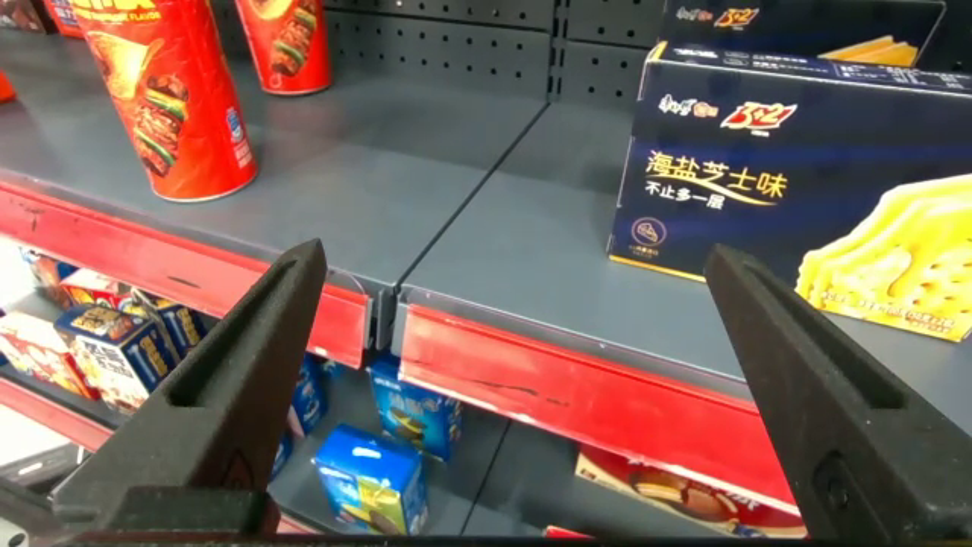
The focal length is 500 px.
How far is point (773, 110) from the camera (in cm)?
20.0
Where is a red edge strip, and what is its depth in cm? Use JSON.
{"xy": [646, 417], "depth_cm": 22.1}
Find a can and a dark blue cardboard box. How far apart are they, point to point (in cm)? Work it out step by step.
Can: pixel (154, 38), depth ≈ 27.3 cm
Dark blue cardboard box: pixel (861, 31), depth ≈ 33.0 cm
Offset across the image ≈ 44.0 cm
Depth offset = 33.0 - 27.3 = 5.7 cm
Total distance = √(offset across the image² + depth offset²) = √(44.0² + 5.7²) = 44.4 cm
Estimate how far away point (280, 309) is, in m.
0.094
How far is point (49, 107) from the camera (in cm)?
44.7
